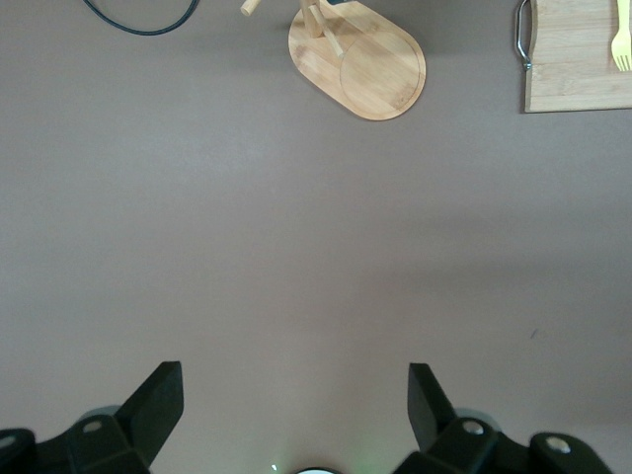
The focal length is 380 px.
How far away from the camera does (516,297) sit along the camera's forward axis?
0.628 m

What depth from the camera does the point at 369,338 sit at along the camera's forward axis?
2.135ft

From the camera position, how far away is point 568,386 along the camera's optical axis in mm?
649

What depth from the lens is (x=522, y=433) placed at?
66.7 centimetres

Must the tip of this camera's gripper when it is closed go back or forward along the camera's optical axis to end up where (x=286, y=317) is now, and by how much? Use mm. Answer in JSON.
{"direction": "forward", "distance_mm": 487}

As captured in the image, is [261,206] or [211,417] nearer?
[261,206]

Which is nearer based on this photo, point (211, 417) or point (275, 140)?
point (275, 140)

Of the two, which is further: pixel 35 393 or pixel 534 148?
pixel 35 393

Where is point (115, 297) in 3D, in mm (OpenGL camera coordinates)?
(-353, -98, -658)

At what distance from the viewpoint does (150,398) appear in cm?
12.4

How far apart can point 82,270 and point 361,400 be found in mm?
534

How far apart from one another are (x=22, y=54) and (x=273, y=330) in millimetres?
594

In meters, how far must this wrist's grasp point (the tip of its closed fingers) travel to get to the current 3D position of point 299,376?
0.533

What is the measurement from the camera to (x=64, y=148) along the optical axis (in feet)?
2.033

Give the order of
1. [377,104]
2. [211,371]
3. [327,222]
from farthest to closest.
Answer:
[211,371]
[327,222]
[377,104]

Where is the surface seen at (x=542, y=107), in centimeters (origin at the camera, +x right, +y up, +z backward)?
(33.3, 20.0, -56.5)

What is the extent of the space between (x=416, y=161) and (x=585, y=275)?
334mm

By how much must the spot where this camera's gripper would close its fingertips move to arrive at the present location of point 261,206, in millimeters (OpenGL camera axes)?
(-84, 118, -458)

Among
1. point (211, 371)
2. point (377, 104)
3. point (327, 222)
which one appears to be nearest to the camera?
point (377, 104)

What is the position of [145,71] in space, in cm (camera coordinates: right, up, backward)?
(-27.2, 26.6, -59.5)

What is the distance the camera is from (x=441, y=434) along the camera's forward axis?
0.106 meters

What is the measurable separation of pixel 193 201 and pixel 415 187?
0.360 metres

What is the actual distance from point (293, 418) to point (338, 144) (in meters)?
0.481

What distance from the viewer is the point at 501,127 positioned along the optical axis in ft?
1.924

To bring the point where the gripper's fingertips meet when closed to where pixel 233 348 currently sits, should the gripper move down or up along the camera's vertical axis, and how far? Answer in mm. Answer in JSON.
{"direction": "down", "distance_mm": 123}

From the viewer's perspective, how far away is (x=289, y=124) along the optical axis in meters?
0.599

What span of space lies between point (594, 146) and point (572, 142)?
35mm
